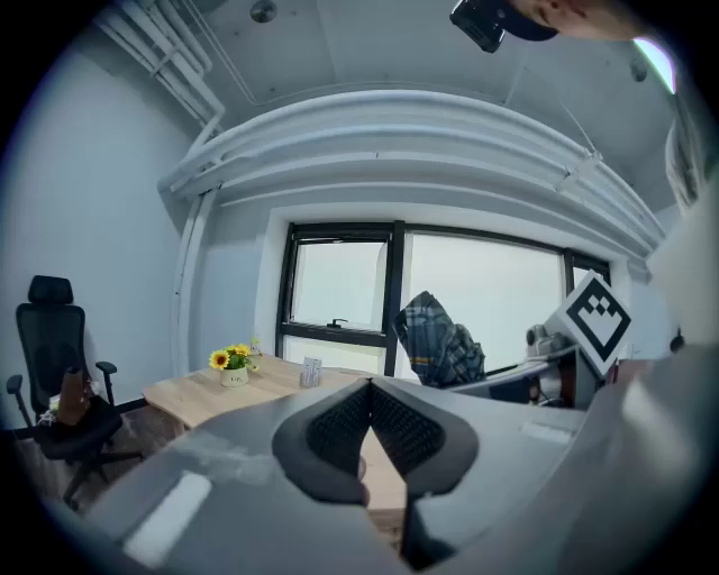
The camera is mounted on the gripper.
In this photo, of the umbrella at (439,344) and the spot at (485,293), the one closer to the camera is the umbrella at (439,344).
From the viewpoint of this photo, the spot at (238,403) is 46.6 centimetres away.
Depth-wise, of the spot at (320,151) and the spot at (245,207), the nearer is the spot at (320,151).
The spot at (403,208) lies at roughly 103.1 centimetres from the camera.
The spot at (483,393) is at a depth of 10.2 centimetres.
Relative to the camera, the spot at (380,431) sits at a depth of 8.7 centimetres.
